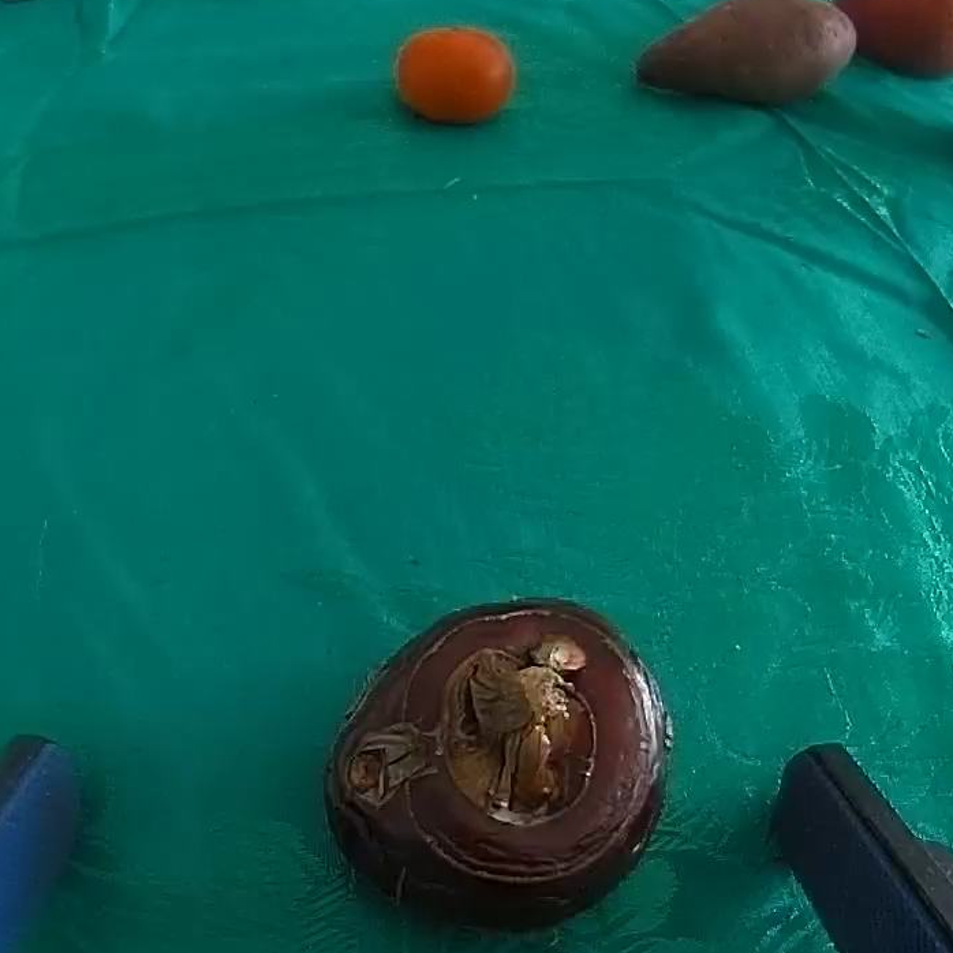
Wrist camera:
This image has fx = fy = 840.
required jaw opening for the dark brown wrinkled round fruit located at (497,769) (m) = 0.039
